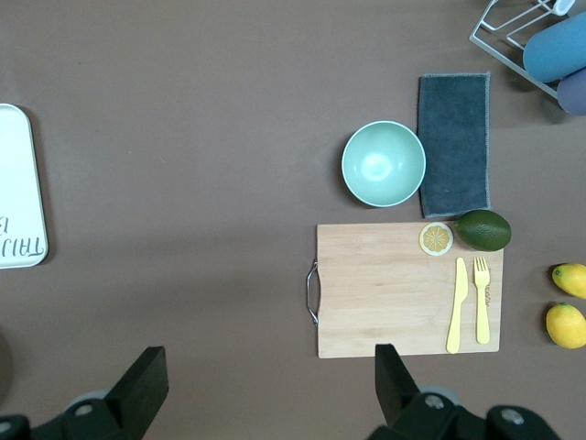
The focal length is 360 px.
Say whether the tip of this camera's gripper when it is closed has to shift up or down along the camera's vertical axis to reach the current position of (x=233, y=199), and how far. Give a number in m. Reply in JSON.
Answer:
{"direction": "up", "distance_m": 0.097}

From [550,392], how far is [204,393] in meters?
0.64

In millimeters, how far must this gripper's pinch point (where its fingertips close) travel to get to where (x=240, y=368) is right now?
511

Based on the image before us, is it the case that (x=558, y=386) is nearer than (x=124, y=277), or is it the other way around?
(x=124, y=277)

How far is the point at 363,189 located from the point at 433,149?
0.461ft

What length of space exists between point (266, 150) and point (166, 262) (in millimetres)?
255

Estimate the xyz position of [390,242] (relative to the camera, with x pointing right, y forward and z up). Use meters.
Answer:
(0.164, 0.610, -0.036)

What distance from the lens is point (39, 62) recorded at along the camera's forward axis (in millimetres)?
563

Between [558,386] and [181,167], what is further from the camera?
[558,386]

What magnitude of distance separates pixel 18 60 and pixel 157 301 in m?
0.45

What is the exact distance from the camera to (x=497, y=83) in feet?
1.96

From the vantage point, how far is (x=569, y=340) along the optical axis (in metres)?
0.60

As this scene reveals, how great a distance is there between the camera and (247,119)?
58.5cm

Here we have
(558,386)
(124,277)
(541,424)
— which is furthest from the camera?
(558,386)

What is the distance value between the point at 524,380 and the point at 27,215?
92.2 cm

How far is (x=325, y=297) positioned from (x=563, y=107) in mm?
488

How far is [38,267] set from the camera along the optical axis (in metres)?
0.59

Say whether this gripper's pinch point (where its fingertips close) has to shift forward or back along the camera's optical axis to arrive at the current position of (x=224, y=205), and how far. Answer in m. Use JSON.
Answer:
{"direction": "forward", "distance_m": 0.434}

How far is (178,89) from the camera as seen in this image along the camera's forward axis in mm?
576

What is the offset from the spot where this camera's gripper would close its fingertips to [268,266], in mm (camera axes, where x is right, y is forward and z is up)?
(-34, 447, -17)

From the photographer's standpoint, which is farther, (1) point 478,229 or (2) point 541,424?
(1) point 478,229

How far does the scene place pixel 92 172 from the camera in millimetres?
583

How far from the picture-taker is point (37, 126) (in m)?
0.57

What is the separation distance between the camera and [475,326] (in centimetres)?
63.0

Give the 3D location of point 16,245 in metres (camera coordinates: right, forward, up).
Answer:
(-0.464, 0.584, -0.040)

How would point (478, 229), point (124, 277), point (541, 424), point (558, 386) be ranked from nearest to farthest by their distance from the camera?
point (541, 424)
point (478, 229)
point (124, 277)
point (558, 386)

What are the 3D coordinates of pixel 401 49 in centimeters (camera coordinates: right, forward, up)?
(17.7, 58.4, 28.6)
